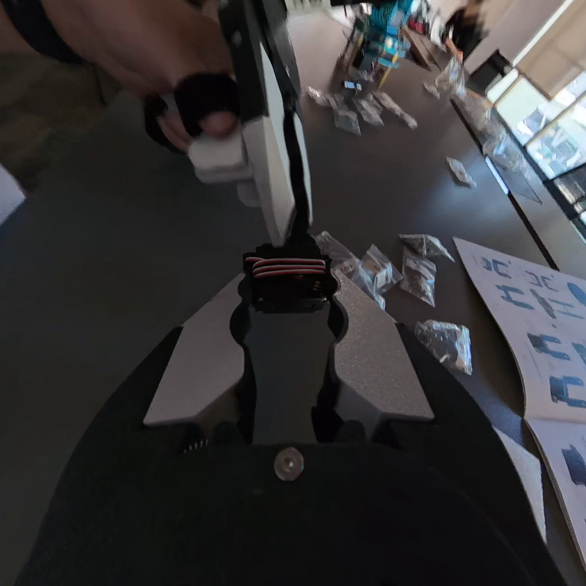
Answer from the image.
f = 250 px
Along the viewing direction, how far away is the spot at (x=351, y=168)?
309mm
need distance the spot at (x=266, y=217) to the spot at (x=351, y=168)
224mm
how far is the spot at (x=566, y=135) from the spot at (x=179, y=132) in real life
4893mm
